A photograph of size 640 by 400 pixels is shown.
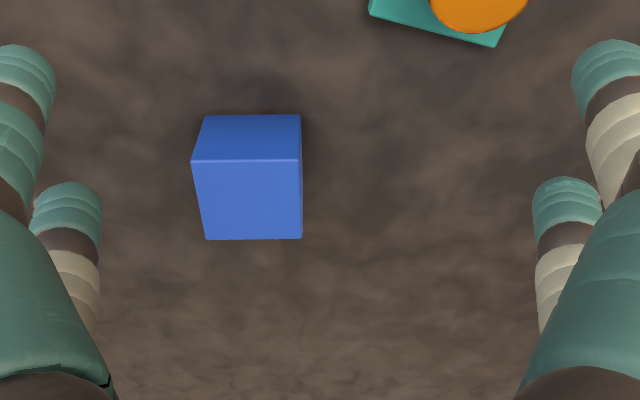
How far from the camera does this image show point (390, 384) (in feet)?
1.961

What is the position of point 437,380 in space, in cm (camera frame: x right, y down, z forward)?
(13.7, 21.0, 59.4)

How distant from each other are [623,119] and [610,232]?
0.102 feet

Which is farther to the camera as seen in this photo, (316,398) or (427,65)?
(316,398)

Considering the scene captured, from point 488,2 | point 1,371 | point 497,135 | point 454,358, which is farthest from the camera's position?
point 454,358

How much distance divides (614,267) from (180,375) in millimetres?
589

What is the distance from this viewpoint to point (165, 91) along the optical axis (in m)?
0.359

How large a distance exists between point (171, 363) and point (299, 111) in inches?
13.68

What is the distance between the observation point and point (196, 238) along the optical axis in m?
0.447

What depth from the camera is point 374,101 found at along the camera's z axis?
0.366 m

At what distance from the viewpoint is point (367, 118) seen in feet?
1.229

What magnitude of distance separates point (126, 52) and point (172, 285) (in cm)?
23.1

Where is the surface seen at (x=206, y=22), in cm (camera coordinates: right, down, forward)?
(-7.3, -11.5, 32.9)

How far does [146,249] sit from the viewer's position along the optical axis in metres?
0.455

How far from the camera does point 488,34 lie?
322 millimetres

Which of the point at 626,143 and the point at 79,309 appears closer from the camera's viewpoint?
the point at 626,143

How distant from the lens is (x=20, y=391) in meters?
0.045

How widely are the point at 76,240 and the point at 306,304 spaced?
1.313 feet

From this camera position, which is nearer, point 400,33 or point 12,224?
point 12,224

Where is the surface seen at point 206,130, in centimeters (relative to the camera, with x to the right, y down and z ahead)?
(-7.9, -4.8, 35.3)

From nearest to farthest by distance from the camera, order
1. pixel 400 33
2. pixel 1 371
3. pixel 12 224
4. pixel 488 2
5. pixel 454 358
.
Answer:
pixel 1 371, pixel 12 224, pixel 488 2, pixel 400 33, pixel 454 358

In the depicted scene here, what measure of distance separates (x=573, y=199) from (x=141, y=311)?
18.31 inches

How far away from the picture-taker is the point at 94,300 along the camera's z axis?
0.365 feet
